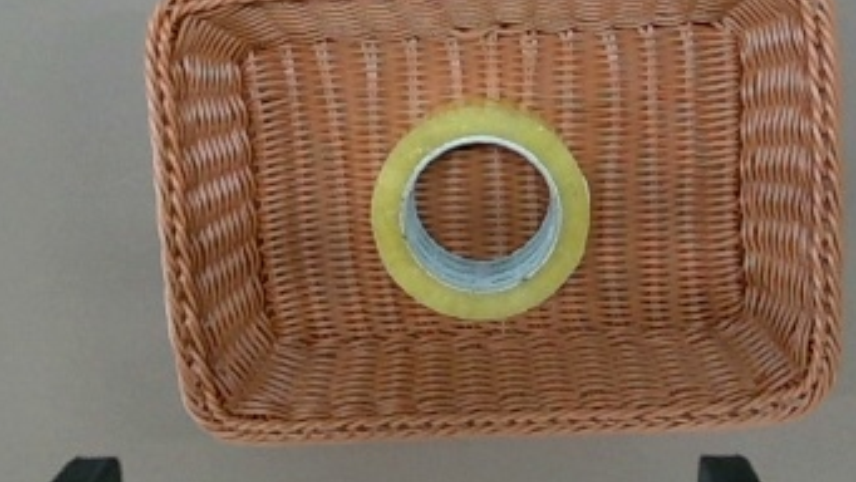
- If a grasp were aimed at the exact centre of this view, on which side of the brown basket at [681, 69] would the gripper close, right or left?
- left
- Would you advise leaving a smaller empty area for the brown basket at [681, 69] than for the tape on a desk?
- no
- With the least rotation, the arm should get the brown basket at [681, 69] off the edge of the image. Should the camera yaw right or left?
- left
